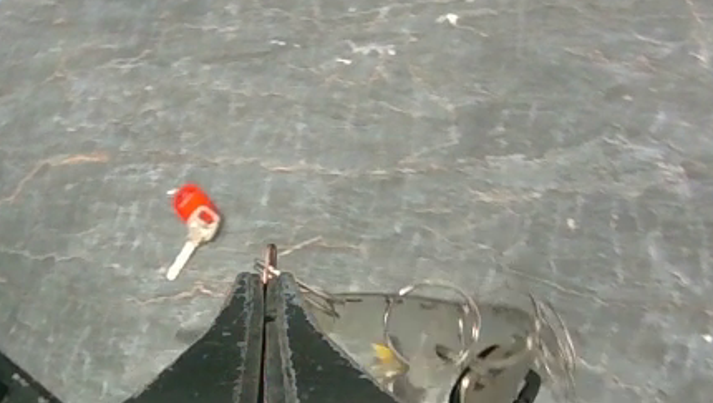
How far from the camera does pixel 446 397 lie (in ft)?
1.151

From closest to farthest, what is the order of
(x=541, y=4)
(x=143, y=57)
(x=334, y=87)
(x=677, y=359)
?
(x=677, y=359), (x=541, y=4), (x=334, y=87), (x=143, y=57)

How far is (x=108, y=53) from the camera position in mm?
593

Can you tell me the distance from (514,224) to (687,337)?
0.311 feet

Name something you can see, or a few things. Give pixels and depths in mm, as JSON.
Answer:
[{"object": "counter", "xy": [602, 53], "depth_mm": 404}]

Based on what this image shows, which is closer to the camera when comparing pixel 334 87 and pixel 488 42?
pixel 488 42

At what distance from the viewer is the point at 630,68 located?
1.291 feet

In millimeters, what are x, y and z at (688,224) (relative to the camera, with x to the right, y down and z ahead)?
(152, 11, 350)

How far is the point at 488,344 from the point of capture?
35.9 cm

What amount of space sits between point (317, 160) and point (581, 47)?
165 millimetres

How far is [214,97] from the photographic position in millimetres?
517

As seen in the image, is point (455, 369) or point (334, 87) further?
point (334, 87)

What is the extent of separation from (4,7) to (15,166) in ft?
0.724

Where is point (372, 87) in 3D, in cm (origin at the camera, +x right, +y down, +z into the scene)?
(0.8, -7.3, 46.0)

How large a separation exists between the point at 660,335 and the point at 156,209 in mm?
322

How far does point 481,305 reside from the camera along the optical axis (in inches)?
14.59

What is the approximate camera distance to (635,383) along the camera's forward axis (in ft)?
1.083

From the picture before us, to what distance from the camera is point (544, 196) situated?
38.3 cm
